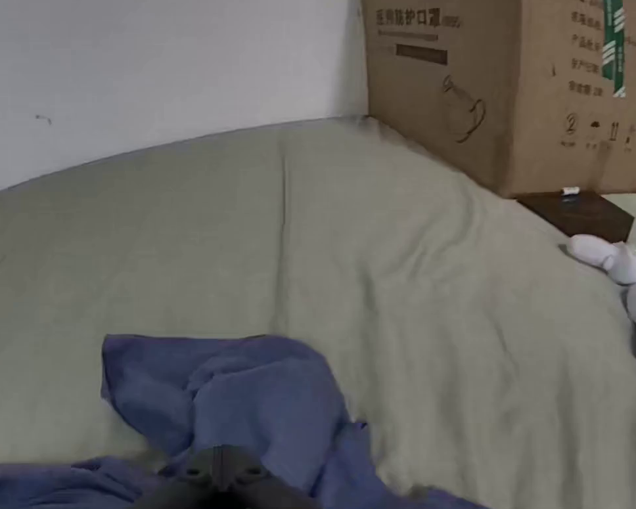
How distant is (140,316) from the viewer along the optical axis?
347 millimetres

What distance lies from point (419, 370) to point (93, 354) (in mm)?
299

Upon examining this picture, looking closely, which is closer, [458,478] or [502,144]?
[458,478]

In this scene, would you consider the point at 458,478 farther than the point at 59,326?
No

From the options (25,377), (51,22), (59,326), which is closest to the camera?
(25,377)

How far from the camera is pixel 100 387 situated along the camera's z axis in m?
0.268

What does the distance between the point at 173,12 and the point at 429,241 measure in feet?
2.685

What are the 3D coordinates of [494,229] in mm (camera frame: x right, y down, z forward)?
(249, -39, 498)

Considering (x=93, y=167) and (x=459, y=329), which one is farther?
(x=93, y=167)

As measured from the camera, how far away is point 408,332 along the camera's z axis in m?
0.336

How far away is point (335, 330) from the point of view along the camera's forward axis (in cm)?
33.6

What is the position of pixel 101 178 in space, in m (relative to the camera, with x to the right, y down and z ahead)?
(-0.471, -0.182, 0.727)

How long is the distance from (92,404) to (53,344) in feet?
0.351

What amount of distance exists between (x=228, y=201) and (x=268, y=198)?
2.44 inches

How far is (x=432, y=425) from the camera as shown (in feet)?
0.838

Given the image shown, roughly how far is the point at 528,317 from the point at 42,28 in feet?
3.743

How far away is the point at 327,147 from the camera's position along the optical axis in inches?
31.10

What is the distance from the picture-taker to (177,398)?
0.791ft

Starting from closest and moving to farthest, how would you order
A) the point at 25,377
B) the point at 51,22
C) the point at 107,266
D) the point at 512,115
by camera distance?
1. the point at 25,377
2. the point at 107,266
3. the point at 512,115
4. the point at 51,22

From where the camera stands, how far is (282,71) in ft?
3.075

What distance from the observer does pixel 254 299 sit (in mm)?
371

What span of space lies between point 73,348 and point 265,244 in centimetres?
25.6

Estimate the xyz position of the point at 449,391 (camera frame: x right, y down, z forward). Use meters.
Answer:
(0.111, 0.105, 0.281)
